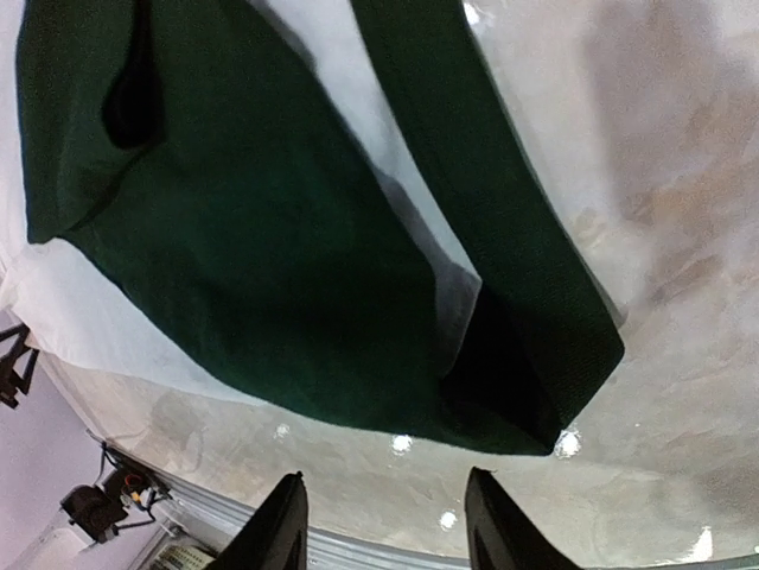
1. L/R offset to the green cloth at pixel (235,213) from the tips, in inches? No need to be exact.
Left: 2 in.
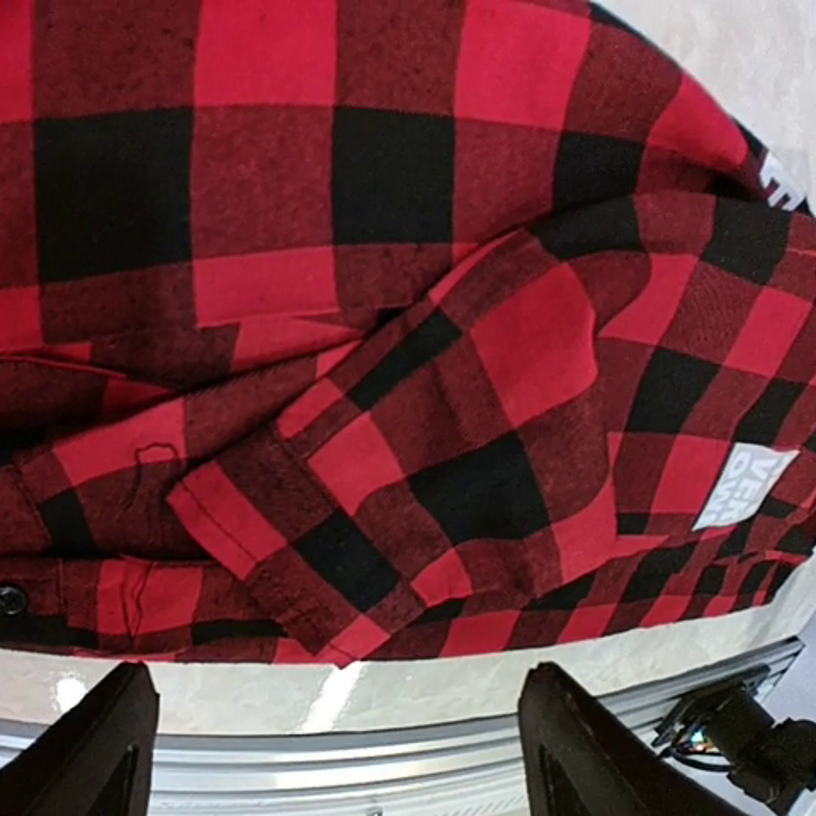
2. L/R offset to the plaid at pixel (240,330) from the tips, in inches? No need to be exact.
Left: 1 in.
